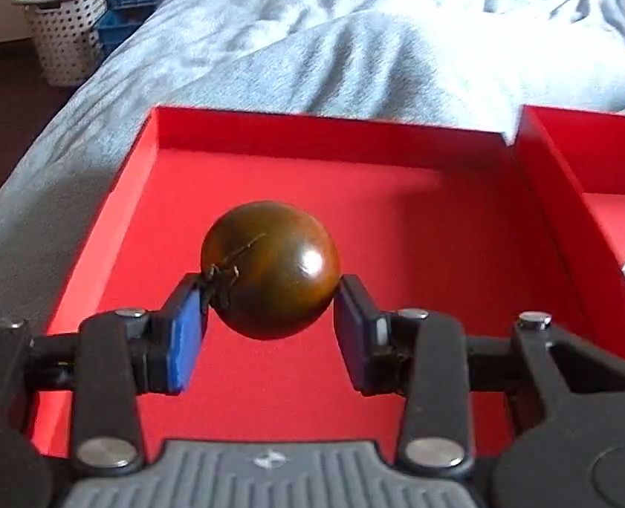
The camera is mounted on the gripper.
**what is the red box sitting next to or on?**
the red box is sitting on a soft grey-blue blanket.

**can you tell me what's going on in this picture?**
a gripper is holding a dark green-brown tomato between its two fingers over an open red box.

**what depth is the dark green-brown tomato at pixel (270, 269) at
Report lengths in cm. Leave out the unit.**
13.7

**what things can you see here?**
there's a dark tomato, a black and grey gripper, red boxes, a grey-blue blanket, and a white basket and blue bins in the back.

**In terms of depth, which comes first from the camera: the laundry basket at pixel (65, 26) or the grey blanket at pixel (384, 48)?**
grey blanket

